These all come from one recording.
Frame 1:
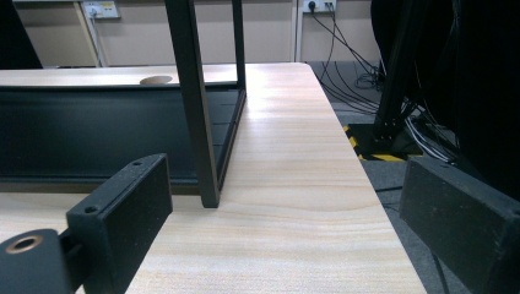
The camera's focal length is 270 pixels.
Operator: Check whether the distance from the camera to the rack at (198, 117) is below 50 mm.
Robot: nope
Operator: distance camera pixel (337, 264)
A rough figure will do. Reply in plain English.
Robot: 108 mm, roughly.
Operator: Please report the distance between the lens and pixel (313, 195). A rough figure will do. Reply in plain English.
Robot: About 144 mm from the camera.
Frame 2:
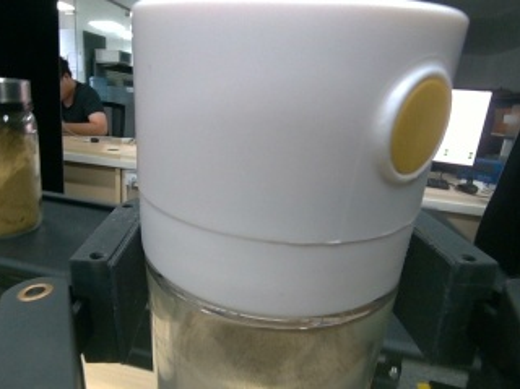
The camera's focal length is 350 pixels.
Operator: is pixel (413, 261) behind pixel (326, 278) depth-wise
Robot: yep
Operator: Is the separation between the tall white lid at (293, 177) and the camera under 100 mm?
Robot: yep
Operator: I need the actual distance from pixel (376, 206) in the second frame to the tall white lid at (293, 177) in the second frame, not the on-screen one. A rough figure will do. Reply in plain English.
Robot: Roughly 17 mm.
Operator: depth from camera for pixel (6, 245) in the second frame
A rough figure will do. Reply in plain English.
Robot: Maybe 211 mm.
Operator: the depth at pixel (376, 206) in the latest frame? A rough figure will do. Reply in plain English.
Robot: 62 mm.
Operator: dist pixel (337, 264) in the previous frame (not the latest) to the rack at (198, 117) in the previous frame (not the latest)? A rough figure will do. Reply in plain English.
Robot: approx 82 mm
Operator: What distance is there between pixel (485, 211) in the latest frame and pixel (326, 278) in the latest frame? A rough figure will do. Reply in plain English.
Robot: roughly 1412 mm
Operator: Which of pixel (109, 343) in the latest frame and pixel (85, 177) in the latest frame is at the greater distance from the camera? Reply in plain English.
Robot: I think pixel (85, 177) in the latest frame.
